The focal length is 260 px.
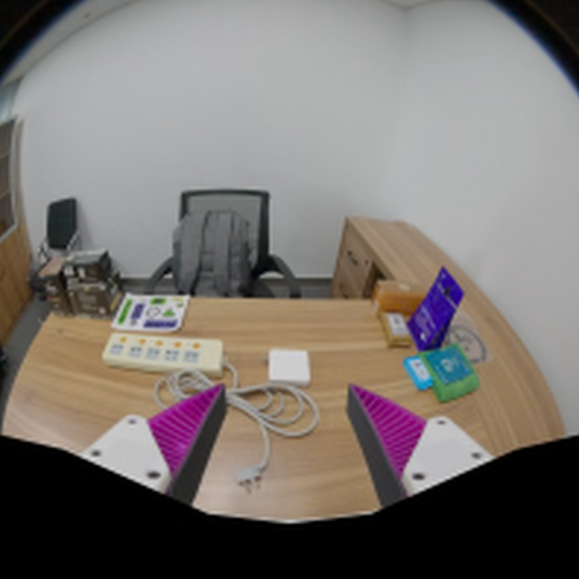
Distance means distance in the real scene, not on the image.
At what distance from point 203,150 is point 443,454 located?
65.20 inches

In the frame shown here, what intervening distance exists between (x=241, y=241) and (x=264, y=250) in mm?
152

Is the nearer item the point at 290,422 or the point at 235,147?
the point at 290,422

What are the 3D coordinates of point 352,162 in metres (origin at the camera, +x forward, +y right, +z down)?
(1.524, 0.419, -0.850)

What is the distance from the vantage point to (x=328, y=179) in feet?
5.18

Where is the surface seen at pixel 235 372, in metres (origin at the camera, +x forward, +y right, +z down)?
(0.463, -0.103, 0.158)

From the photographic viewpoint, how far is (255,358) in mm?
517

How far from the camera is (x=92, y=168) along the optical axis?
45.76 inches

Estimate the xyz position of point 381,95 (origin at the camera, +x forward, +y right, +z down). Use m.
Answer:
(1.238, 0.611, -1.296)

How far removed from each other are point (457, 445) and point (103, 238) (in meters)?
2.06

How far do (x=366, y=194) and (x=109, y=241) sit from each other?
1.91 m

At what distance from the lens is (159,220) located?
153.1 centimetres

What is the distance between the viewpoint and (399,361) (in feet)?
1.78

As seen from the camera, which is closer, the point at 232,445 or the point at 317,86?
the point at 232,445

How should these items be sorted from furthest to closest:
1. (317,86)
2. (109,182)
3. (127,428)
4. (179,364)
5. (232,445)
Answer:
(109,182)
(317,86)
(179,364)
(232,445)
(127,428)

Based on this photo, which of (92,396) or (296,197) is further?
(296,197)

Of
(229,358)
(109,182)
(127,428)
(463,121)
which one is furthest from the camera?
(109,182)

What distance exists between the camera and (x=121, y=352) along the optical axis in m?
0.43

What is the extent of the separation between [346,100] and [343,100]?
2.0 centimetres

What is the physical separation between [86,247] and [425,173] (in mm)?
2407

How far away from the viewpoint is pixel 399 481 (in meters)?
0.06

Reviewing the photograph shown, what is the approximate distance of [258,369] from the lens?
49.2 centimetres

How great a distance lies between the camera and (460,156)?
926mm
